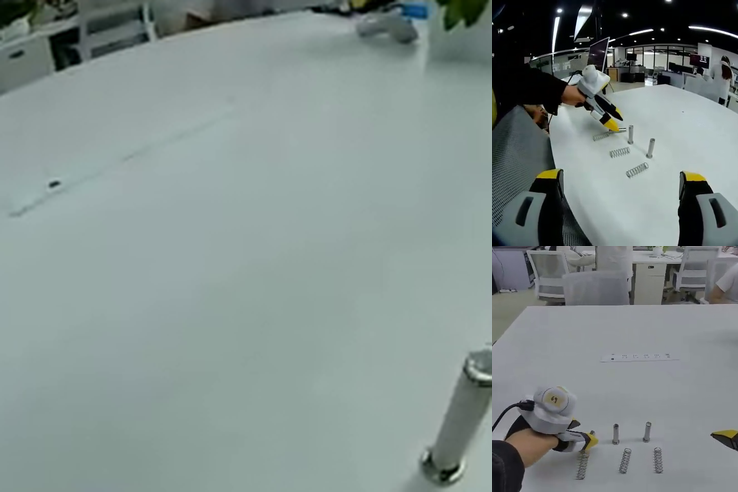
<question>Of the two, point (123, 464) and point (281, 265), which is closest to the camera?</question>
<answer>point (123, 464)</answer>
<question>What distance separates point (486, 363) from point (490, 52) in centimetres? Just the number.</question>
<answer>73.1</answer>
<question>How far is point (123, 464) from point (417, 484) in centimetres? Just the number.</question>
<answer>11.2</answer>
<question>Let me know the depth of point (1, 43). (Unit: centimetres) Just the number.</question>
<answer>262.2</answer>
